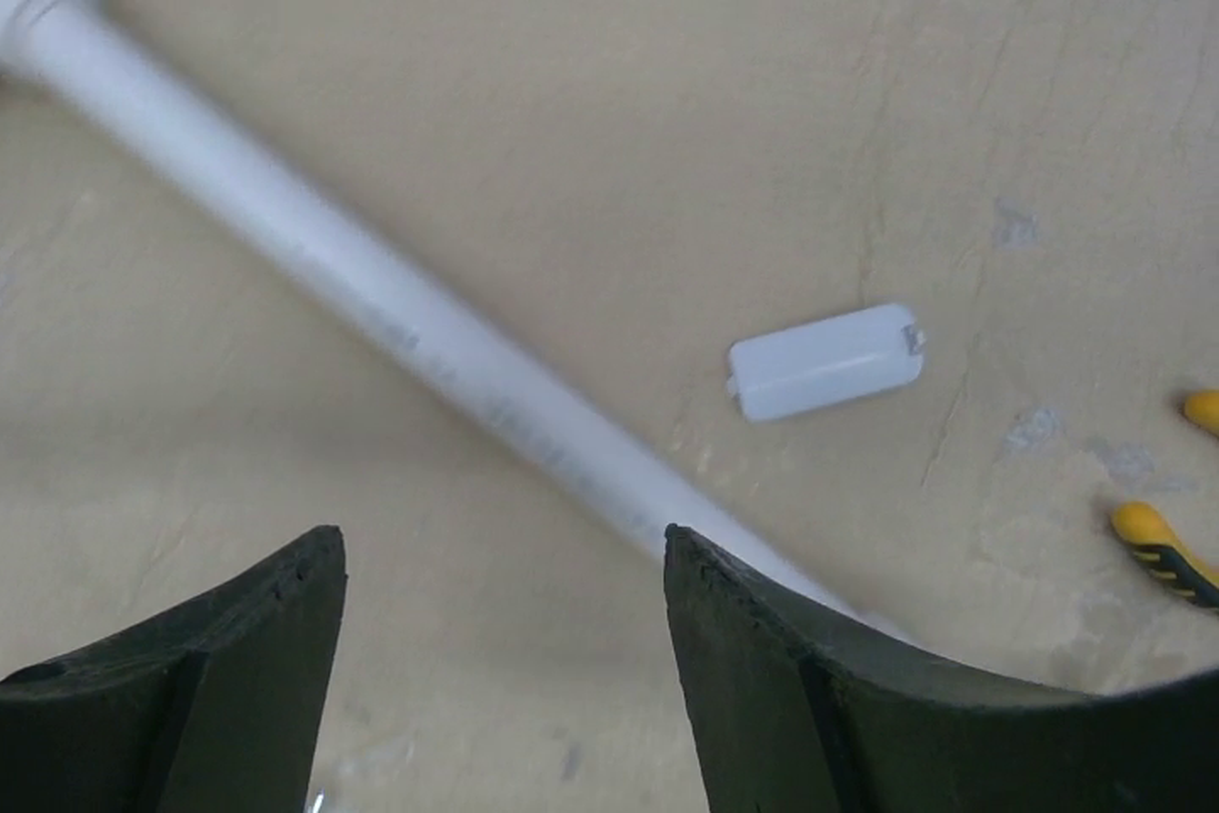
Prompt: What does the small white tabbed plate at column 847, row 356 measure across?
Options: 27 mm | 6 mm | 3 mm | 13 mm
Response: 27 mm

